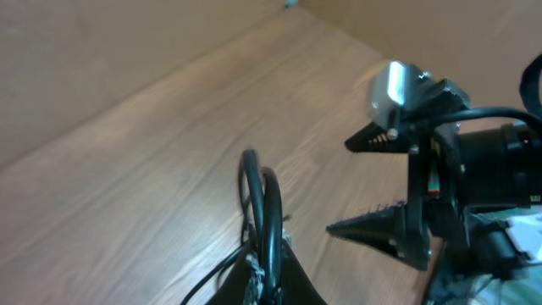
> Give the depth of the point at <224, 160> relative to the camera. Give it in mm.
Somewhere near 596 mm.
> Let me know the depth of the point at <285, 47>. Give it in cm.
Roughly 86.6 cm from the viewpoint.
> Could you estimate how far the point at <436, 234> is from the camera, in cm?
The depth is 20.6 cm.
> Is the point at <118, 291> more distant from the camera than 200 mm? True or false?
True.
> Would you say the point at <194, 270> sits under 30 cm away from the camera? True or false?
False.
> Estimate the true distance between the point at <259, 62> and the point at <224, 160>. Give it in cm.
Approximately 35.4 cm.
